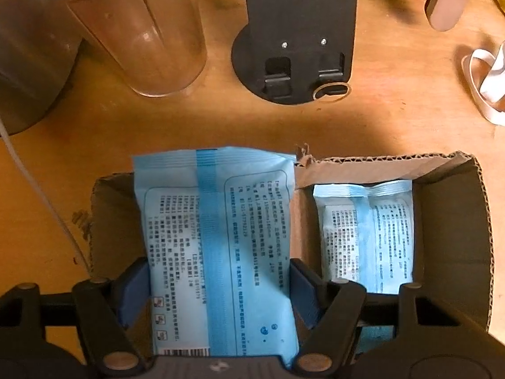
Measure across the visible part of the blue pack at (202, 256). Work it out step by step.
True size ≈ 5.9 cm
Endpoints: (148, 257), (289, 255)
Size in the image = √((289 − 148)² + (257 − 255)²) = 141 px
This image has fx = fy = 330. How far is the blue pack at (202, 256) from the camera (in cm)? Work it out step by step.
Depth = focal length × true size ÷ size in the image = 330 × 5.9 ÷ 141 = 13.8 cm
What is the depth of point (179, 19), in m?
0.175
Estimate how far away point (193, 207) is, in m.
0.138
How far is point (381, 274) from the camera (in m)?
0.190
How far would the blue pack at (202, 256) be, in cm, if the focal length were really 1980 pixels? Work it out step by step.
Depth = focal length × true size ÷ size in the image = 1980 × 5.9 ÷ 141 = 82.9 cm
